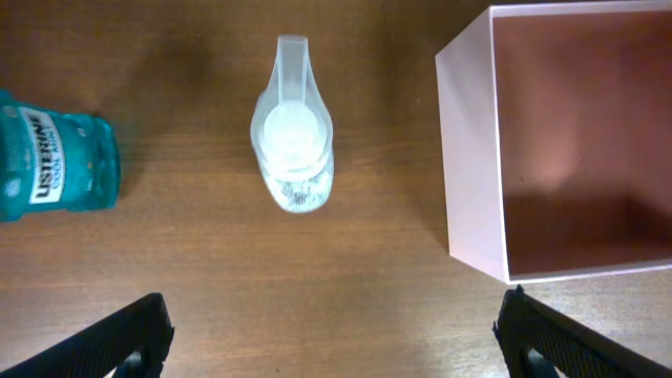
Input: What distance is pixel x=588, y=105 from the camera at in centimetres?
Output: 33.4
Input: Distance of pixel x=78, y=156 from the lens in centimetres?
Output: 23.6
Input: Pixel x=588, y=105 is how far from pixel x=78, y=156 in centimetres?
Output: 44.5
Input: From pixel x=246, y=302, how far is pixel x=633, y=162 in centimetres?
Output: 39.5
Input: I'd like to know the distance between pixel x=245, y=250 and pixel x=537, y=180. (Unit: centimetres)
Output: 28.6
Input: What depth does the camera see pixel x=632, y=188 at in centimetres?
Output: 33.3
